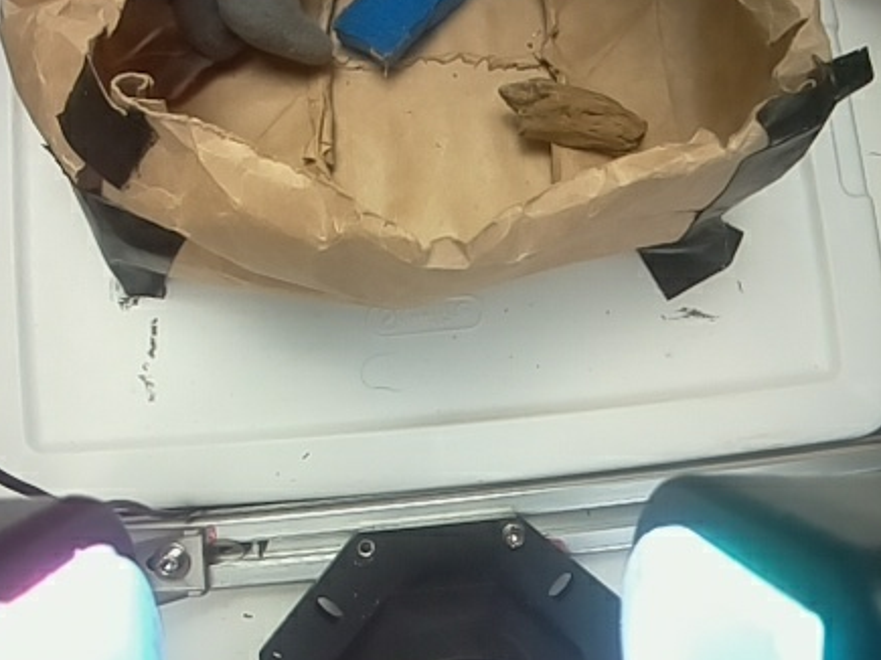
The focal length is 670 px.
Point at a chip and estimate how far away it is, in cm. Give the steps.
Position in the image: (574, 116)
Opposite edges: (506, 104), (648, 131)
Span in the image = √((648 − 506)² + (131 − 104)²) = 145 px
Real span ≈ 6.2 cm
Depth = focal length × real span / span in the image = 670 × 6.2 / 145 = 28.6 cm
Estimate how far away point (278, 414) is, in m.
0.31
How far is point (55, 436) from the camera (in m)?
0.31
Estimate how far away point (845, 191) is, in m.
0.31
